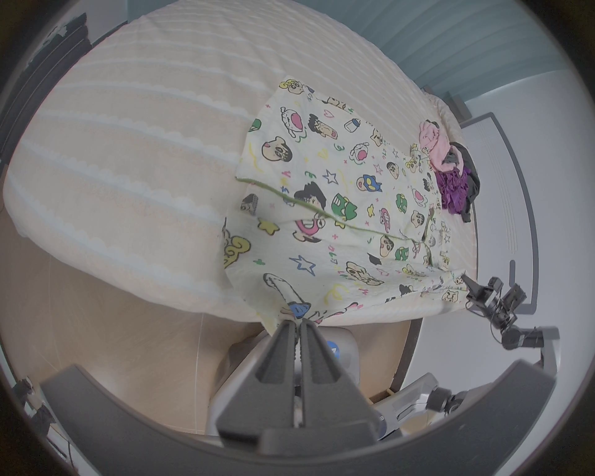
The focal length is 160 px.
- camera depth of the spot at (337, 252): 21 cm
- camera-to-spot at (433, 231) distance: 37 cm
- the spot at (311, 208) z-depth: 20 cm
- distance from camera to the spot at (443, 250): 41 cm
